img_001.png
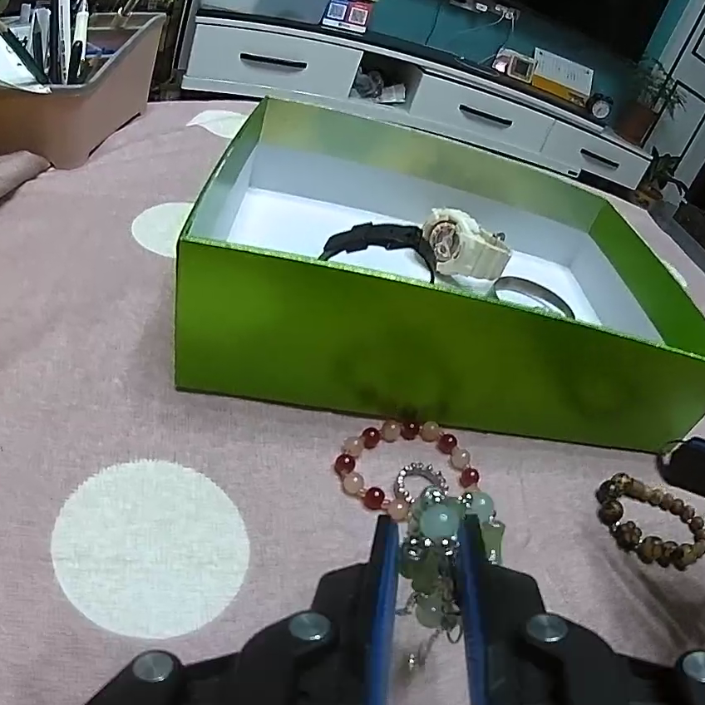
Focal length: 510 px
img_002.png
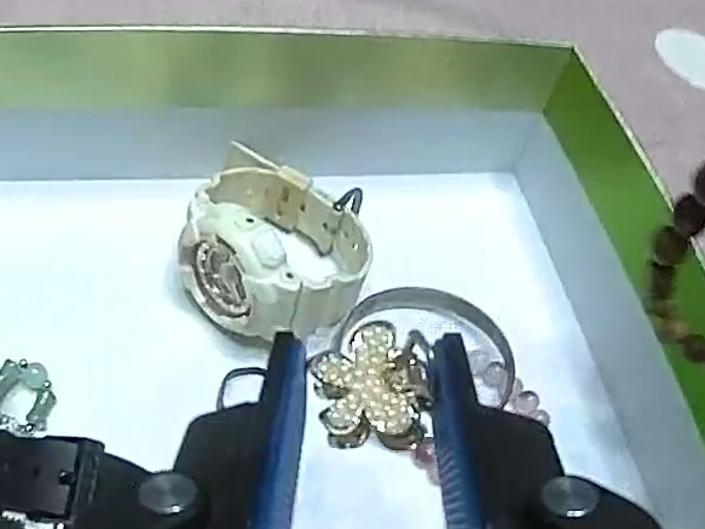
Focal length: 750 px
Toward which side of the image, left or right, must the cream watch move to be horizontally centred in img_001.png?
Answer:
left
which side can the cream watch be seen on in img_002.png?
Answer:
left
